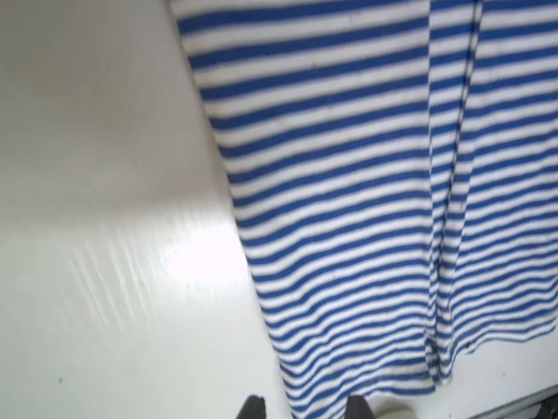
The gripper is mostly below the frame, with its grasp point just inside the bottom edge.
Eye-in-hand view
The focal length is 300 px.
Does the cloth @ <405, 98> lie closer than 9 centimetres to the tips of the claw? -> No
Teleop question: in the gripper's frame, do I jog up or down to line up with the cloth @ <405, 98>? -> Up
